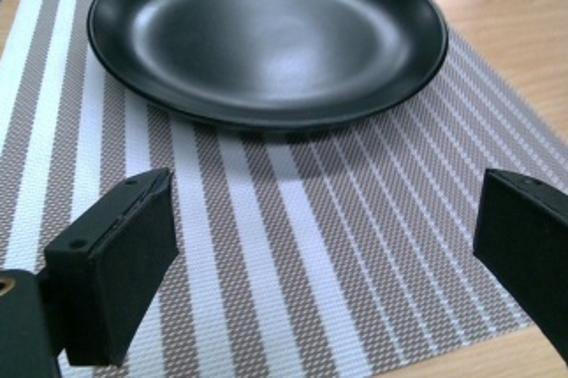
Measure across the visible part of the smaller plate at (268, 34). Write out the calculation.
True span ~ 19.3 cm
Edge pixels: (90, 43), (447, 43)
Apparent span = 447 - 90 = 357 px
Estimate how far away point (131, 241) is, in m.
0.074
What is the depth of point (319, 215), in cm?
17.0
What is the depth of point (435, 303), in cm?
14.7
